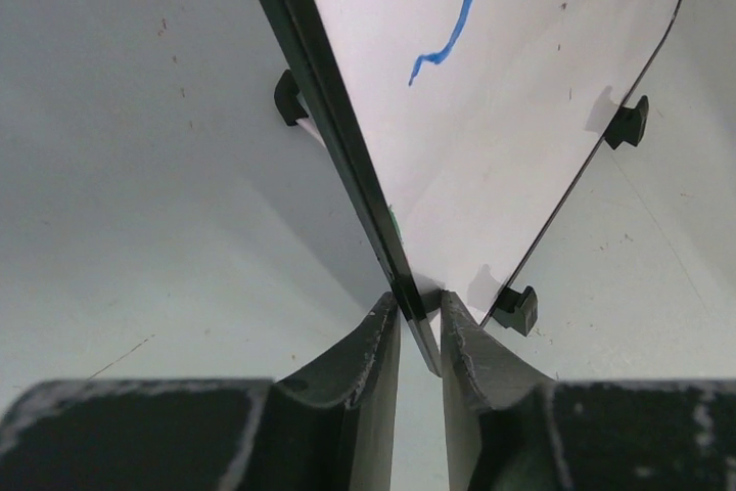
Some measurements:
tool tip to the whiteboard at column 489, row 82 along axis (inches):
1.5
required lateral move for the whiteboard at column 489, row 82:
right
